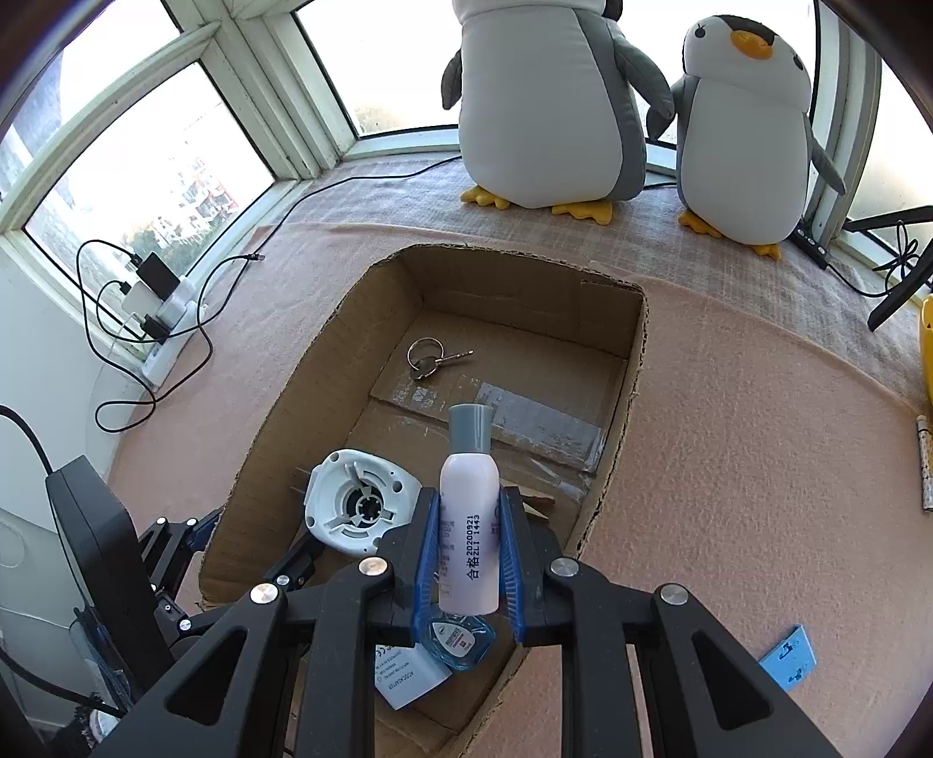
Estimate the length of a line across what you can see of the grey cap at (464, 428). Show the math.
Real span ≈ 1.5 cm
Edges: (449, 428), (490, 428)
Apparent span = 490 − 449 = 41 px
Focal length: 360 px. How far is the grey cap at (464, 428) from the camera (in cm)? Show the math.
Depth = focal length × real span ÷ apparent span = 360 × 1.5 ÷ 41 = 13.2 cm
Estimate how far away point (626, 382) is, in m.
0.174
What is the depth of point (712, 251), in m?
0.235
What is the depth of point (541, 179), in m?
0.263
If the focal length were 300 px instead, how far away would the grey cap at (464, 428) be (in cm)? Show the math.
Depth = focal length × real span ÷ apparent span = 300 × 1.5 ÷ 41 = 11.0 cm
